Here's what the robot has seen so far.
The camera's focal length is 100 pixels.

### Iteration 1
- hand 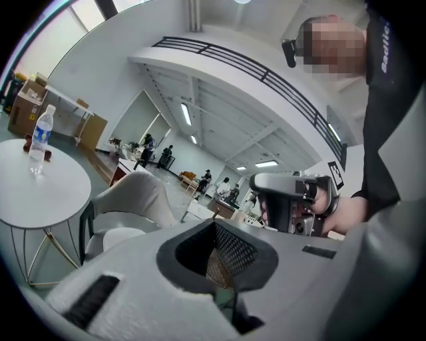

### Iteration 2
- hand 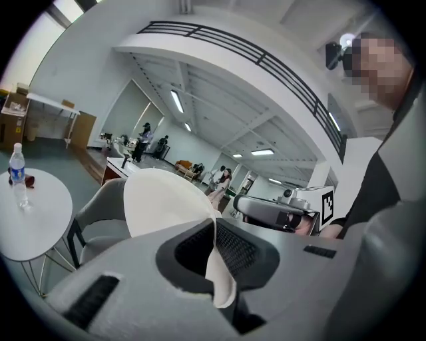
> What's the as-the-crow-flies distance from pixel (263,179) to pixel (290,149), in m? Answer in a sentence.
It's about 2.6 m.
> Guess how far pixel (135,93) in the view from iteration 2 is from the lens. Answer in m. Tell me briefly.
2.6 m from the camera.
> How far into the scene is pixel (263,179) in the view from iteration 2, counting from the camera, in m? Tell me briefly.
Depth: 4.7 m.
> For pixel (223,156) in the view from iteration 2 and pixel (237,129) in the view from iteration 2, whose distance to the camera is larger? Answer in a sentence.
Pixel (223,156) in the view from iteration 2 sits farther back.
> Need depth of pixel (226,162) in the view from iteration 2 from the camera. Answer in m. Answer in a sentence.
The camera is 4.8 m from pixel (226,162) in the view from iteration 2.
